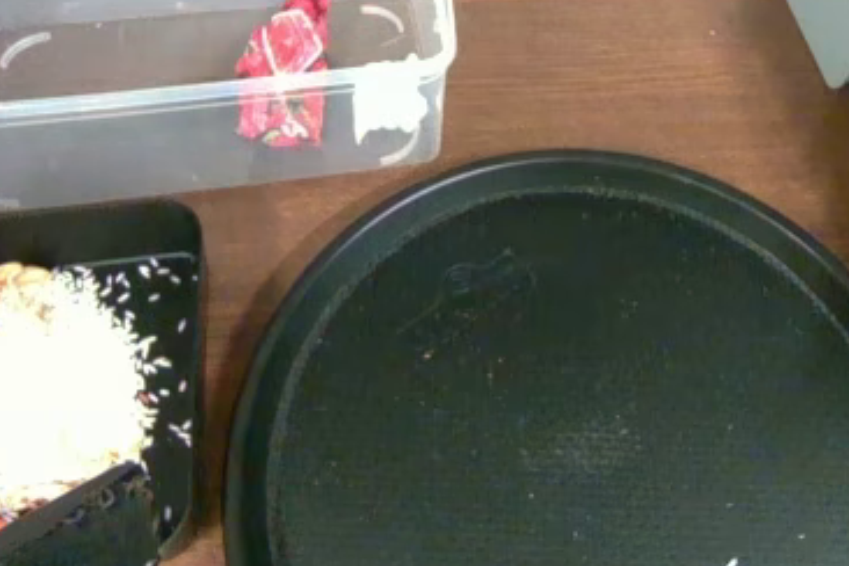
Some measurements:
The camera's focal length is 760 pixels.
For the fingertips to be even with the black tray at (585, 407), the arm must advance 24.8cm.
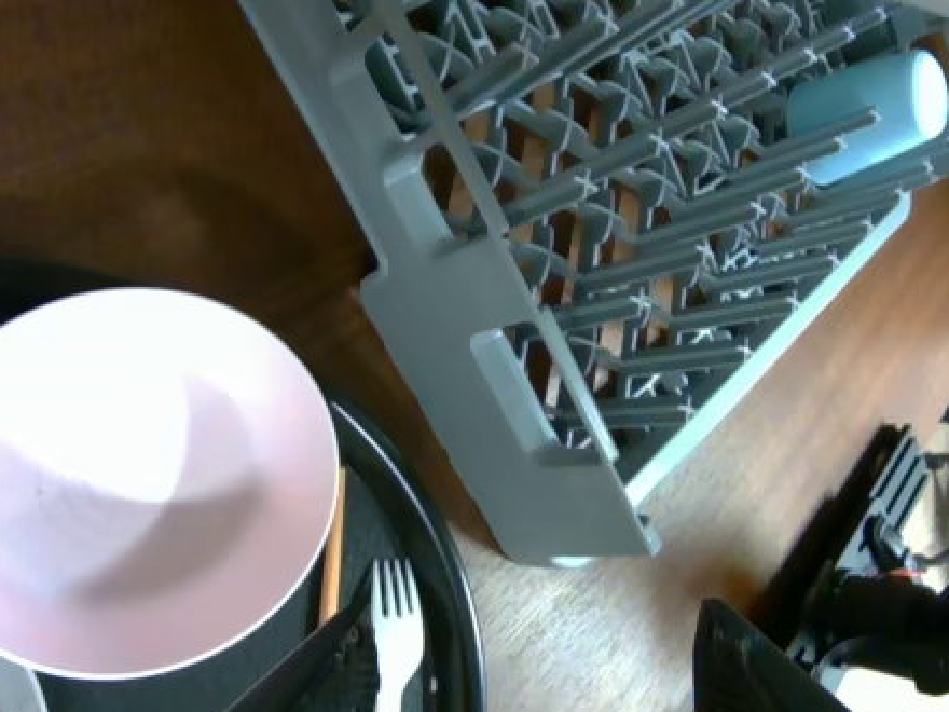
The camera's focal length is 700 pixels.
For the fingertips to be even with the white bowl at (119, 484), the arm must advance 13.7cm.
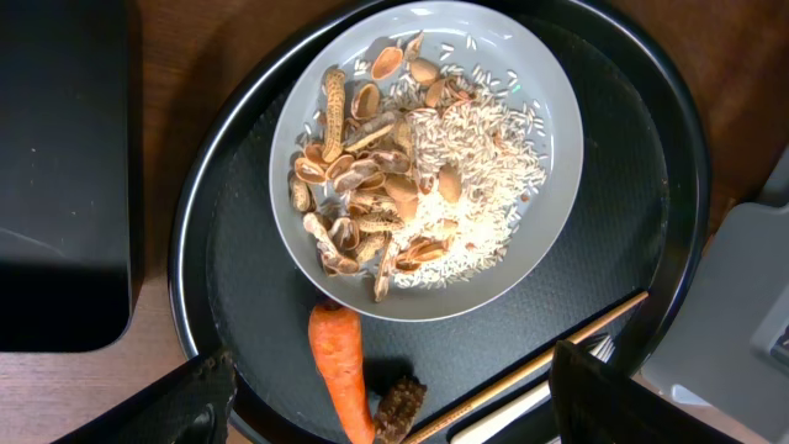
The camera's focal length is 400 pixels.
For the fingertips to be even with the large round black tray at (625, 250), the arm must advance 19.2cm.
